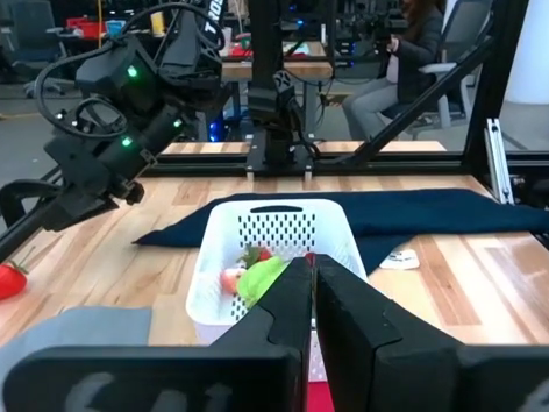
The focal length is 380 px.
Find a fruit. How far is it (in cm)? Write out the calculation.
Position in the image: (5, 283)
Edge pixels: (4, 264), (4, 298)
Size in pixels = 298 - 264 = 34 px
True size: about 3.8 cm
Distance from the camera = focal length * true size / size in pixels = 380 * 3.8 / 34 = 42.5 cm
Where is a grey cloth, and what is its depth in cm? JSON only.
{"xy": [87, 326], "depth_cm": 37.8}
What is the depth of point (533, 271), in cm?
45.6
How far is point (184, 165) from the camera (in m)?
0.725
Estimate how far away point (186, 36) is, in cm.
47.0
